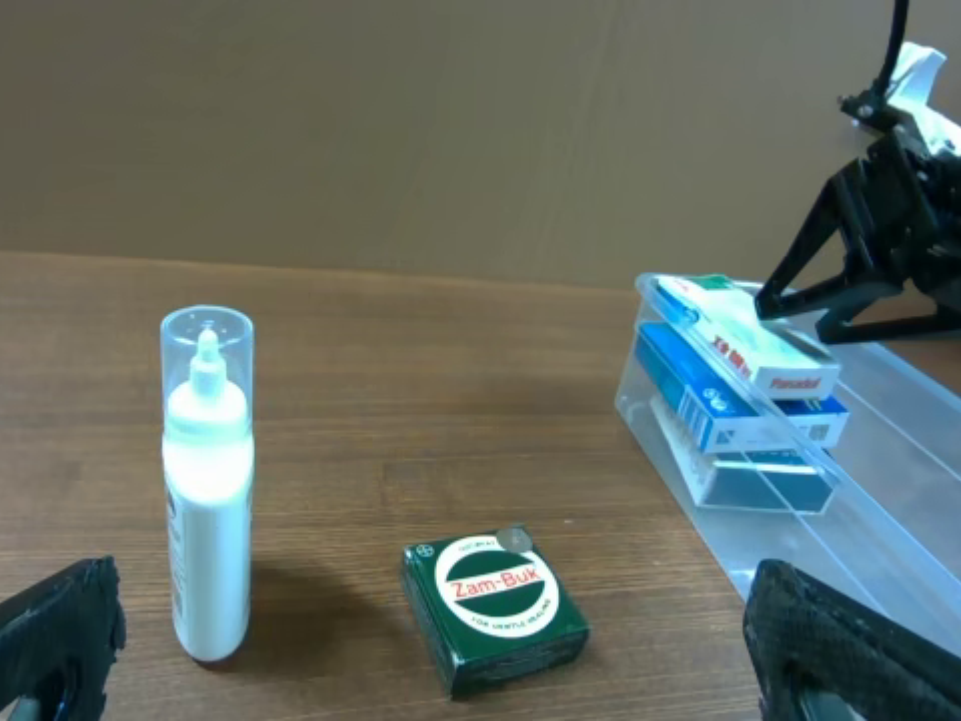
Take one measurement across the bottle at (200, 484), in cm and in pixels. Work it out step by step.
Real span ≈ 2.7 cm
Edges: (167, 484), (251, 484)
Span in pixels = 251 - 167 = 84 px
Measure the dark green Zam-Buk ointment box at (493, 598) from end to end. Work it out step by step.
Real span ≈ 6.4 cm
Edges: (473, 534), (517, 676)
Span in pixels = √((517 - 473)² + (676 - 534)²) = 149 px
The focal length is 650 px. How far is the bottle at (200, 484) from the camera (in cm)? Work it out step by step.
Distance from the camera = focal length · real span / span in pixels = 650 · 2.7 / 84 = 20.9 cm
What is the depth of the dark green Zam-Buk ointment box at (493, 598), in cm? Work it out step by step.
Distance from the camera = focal length · real span / span in pixels = 650 · 6.4 / 149 = 27.9 cm
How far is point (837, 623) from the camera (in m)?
0.075
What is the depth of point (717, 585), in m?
0.340
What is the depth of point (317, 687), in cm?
25.8
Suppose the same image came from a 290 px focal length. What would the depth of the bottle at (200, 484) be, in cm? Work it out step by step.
Distance from the camera = focal length · real span / span in pixels = 290 · 2.7 / 84 = 9.3 cm
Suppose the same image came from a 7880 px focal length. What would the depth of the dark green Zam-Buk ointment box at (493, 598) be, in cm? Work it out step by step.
Distance from the camera = focal length · real span / span in pixels = 7880 · 6.4 / 149 = 338.5 cm
